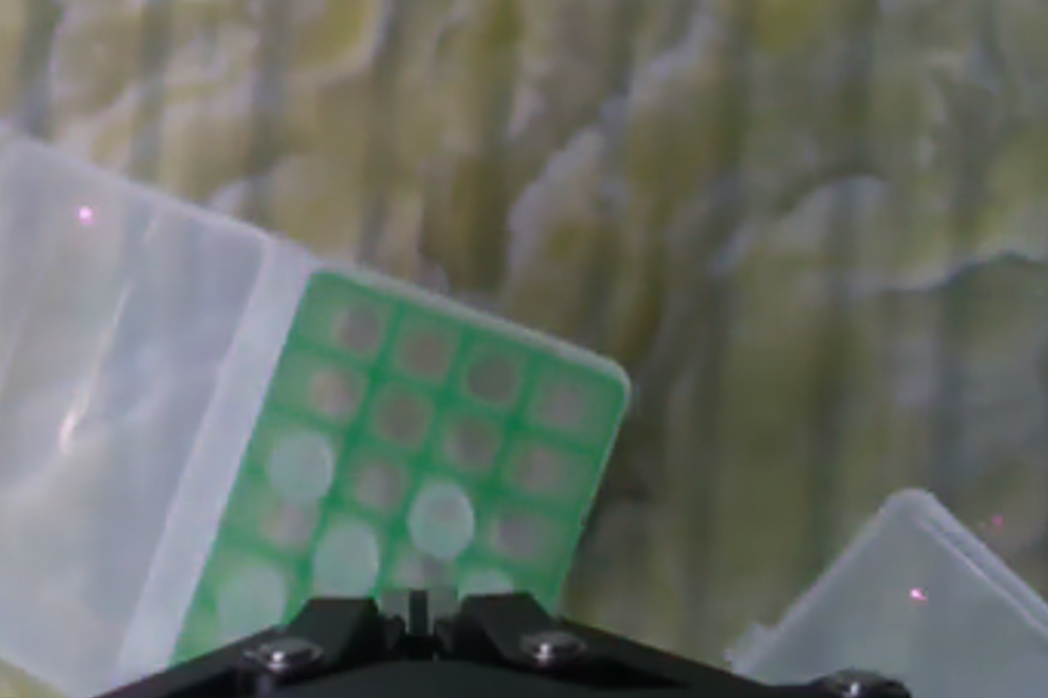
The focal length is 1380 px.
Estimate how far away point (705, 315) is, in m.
0.469
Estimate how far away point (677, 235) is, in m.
0.469
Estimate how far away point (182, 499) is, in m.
0.469
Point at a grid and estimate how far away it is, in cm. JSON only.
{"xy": [431, 432], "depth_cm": 33.5}
